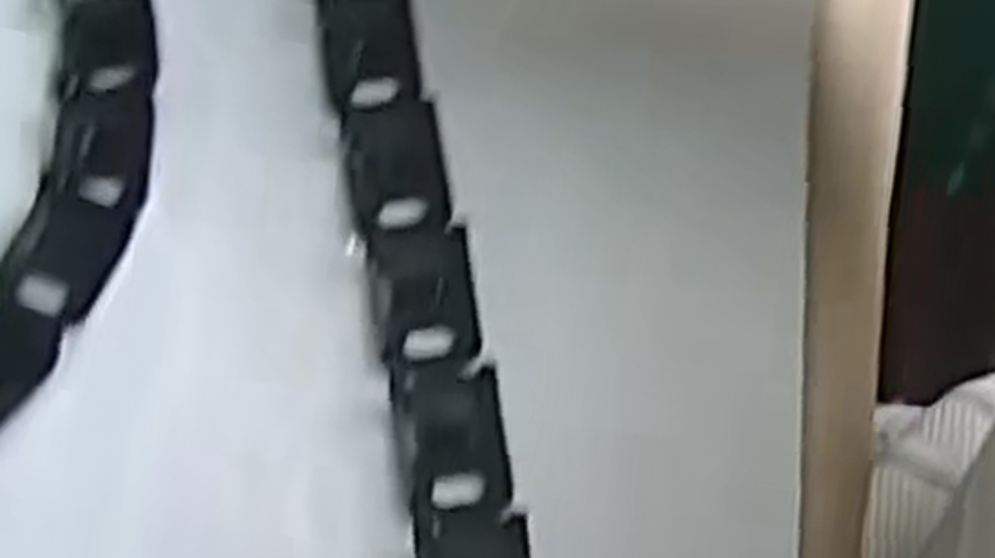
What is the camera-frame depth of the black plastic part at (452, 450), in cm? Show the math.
Opposite edges: (448, 370), (448, 513)
True span parallel to the image plane ~ 3.8 cm
Span in pixels = 513 - 370 = 143 px
Focal length ~ 1430 px
Depth = focal length * true span / span in pixels = 1430 * 3.8 / 143 = 38.0 cm
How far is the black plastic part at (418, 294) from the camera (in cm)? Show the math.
Opposite edges: (425, 233), (425, 367)
True span parallel to the image plane ~ 3.7 cm
Span in pixels = 367 - 233 = 134 px
Depth = focal length * true span / span in pixels = 1430 * 3.7 / 134 = 39.5 cm
